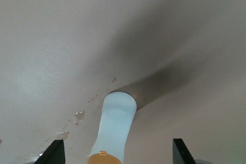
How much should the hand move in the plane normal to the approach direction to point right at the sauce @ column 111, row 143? Left by 0.016 m and down by 0.051 m.
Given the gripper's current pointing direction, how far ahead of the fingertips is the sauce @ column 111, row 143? 0.095 m.
